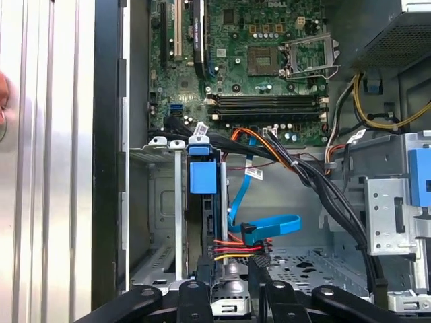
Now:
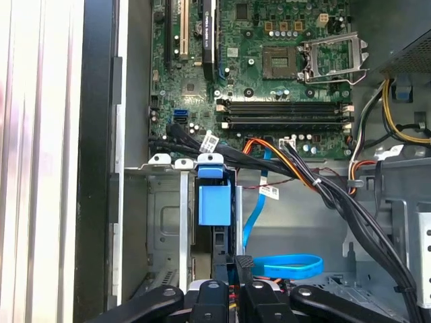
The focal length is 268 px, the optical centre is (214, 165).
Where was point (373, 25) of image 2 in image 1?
[343, 27]
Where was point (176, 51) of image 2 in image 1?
[171, 52]
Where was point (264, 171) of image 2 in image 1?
[249, 156]
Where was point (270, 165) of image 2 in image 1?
[254, 150]
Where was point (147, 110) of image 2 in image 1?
[146, 105]
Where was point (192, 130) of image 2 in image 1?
[186, 122]
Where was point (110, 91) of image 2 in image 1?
[117, 86]
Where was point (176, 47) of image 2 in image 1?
[171, 49]
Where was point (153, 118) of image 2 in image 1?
[152, 112]
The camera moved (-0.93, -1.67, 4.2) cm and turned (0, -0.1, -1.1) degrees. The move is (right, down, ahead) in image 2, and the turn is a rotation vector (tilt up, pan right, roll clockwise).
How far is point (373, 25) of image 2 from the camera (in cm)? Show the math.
Same point in image 1: (343, 27)
Lens distortion: small
Without the rotation = (343, 27) rotated by (0, 0.1, 1.1) degrees = (346, 29)
Shift in x = 346 - 373 = -27 px
Pixels from centre = 346 - 214 = 132 px
Depth = (focal length * move right - pixels from centre * move ahead) / shift = (268 * (-0.93) - 132 * 4.2) / (-27) = (-249.24 - 554.4) / (-27) = -803.64 / (-27) = 29.8 cm
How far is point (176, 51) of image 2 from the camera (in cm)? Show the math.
Same point in image 1: (171, 52)
Lens distortion: small
Without the rotation = (171, 52) rotated by (0, 0.1, 1.1) degrees = (174, 51)
Shift in x = 174 - 176 = -2 px, too small to triangulate
Depth by eye ≈ 31.9 cm
